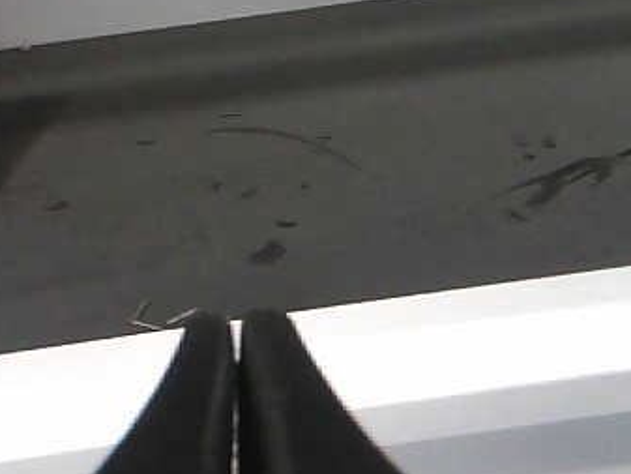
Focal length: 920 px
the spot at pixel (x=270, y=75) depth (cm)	82.7
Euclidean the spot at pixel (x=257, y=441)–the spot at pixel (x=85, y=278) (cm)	41.7
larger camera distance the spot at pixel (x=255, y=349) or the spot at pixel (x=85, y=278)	spot at pixel (x=85, y=278)
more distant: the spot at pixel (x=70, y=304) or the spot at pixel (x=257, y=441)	spot at pixel (x=70, y=304)
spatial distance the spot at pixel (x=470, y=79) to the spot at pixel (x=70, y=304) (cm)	41.2
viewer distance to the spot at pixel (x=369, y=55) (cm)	85.5
